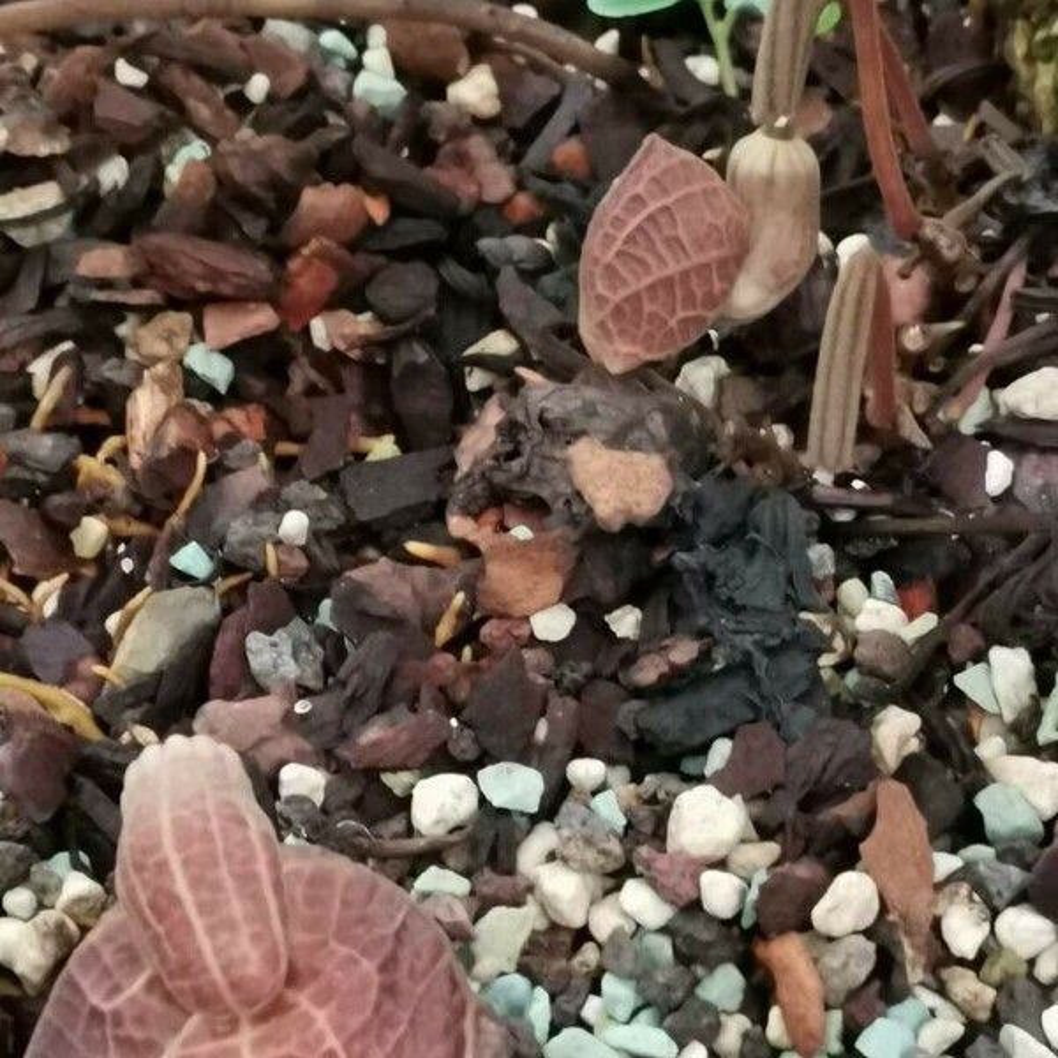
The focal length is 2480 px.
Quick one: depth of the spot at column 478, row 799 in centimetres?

26 cm.

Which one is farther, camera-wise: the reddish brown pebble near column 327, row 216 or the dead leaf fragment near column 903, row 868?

The reddish brown pebble.

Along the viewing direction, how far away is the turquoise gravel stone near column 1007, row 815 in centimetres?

26 cm.

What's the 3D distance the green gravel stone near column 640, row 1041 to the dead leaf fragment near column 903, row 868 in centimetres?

3 cm.

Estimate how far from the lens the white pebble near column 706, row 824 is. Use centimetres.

26 cm.

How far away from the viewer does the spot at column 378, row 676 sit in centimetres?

27 cm.

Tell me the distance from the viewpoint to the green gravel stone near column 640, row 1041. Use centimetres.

25 cm.

